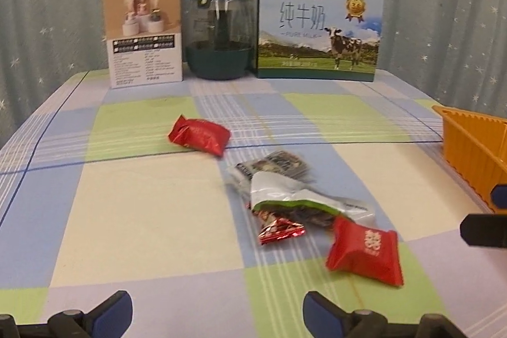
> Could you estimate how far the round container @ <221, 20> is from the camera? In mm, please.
Maybe 497 millimetres.
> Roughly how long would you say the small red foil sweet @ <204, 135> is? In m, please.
close to 0.06 metres
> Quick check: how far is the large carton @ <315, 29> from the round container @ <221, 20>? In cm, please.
I get 18 centimetres.
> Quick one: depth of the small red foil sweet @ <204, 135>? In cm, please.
I'd say 34 centimetres.
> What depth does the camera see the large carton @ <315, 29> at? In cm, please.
It's roughly 53 centimetres from the lens.
